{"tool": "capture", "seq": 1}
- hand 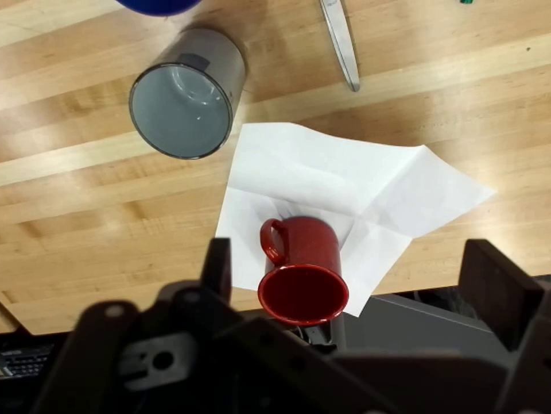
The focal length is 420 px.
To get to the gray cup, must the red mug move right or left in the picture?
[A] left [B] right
[A] left
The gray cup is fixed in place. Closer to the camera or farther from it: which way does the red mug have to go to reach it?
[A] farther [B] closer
[B] closer
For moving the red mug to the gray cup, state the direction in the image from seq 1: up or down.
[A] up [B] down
[A] up
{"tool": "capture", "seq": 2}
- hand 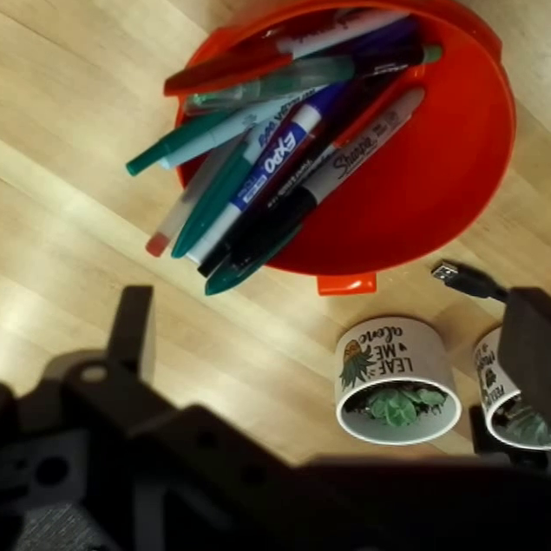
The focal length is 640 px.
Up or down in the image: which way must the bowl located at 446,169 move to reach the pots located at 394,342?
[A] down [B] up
[A] down
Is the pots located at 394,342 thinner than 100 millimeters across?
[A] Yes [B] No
[A] Yes
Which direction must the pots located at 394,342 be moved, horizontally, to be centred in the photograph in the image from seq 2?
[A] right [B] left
[B] left
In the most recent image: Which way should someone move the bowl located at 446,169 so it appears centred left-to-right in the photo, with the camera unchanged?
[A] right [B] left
[B] left
